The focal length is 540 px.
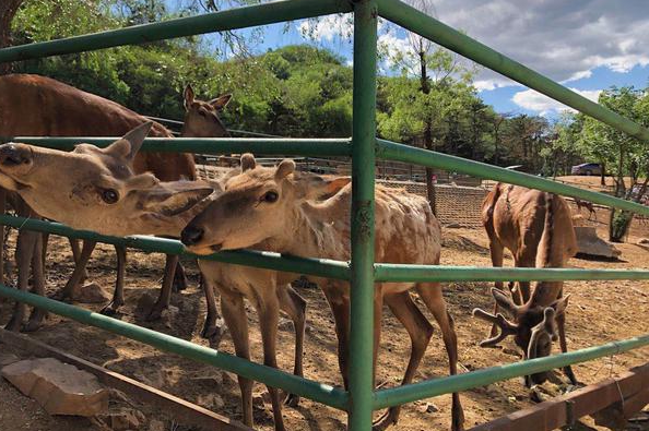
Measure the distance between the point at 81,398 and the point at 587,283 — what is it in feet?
33.2

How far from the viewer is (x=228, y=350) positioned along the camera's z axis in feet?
16.5

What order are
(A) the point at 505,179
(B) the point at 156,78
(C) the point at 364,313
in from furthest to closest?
(B) the point at 156,78 > (A) the point at 505,179 > (C) the point at 364,313

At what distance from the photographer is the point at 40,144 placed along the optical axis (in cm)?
299

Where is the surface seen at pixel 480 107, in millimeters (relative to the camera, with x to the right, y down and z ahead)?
(14327, -9955, 50261)

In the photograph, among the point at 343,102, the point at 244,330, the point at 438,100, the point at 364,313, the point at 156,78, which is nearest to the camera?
the point at 364,313

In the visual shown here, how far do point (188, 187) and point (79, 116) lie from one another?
3032 mm

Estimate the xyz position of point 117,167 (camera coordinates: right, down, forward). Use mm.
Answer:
(-1002, -233, 2623)

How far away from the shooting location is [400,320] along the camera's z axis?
190 inches

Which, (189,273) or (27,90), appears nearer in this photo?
(27,90)

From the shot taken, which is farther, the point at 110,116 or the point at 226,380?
the point at 110,116

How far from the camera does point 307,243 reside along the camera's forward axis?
349cm

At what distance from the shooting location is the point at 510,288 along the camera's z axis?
25.6 ft

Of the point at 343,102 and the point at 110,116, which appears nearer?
the point at 110,116

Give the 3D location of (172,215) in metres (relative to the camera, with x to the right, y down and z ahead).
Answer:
(-0.77, 0.00, 2.72)

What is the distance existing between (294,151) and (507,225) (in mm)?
6404

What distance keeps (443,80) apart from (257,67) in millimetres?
8862

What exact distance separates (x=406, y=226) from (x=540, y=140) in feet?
198

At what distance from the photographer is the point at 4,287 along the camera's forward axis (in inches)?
119

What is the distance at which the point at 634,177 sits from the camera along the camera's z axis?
70.1 feet

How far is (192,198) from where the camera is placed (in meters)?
2.71

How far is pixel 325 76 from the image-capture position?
1910 inches

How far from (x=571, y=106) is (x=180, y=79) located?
8389 mm
